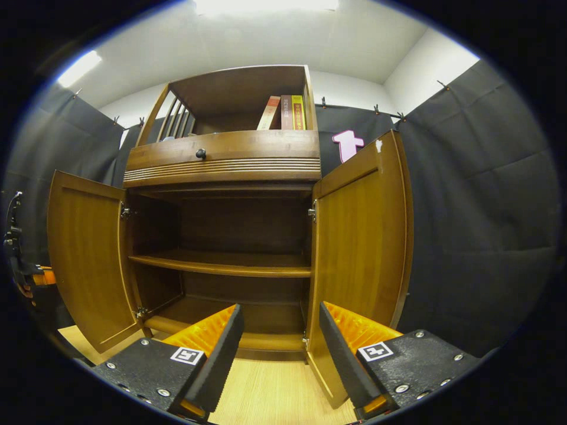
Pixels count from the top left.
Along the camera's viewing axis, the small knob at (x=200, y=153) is 0.411 meters out.
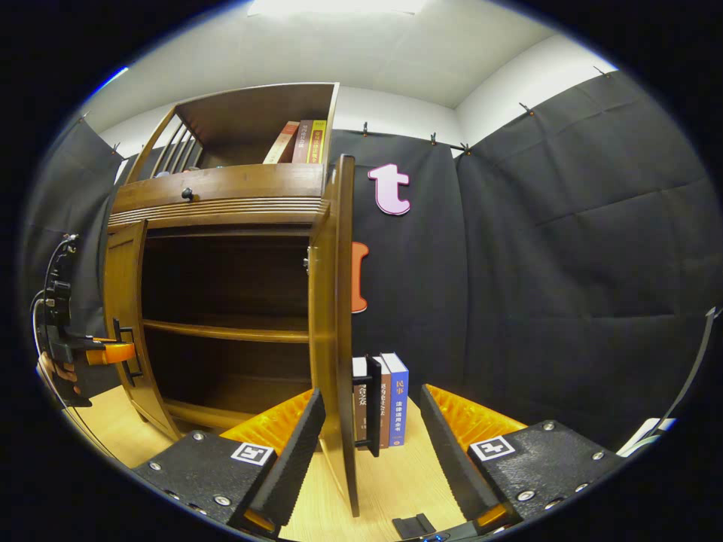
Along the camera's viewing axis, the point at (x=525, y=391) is 0.636 meters out.
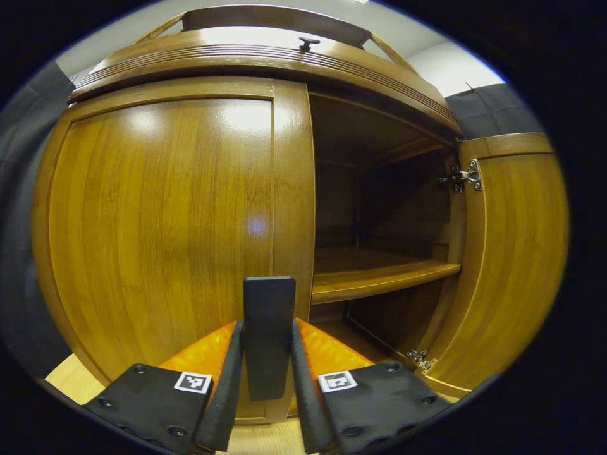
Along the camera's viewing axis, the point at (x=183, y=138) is 0.117 meters out.
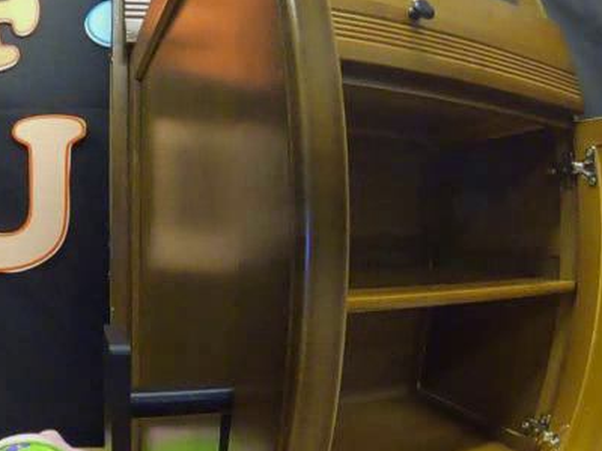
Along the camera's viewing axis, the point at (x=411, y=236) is 0.852 meters out.
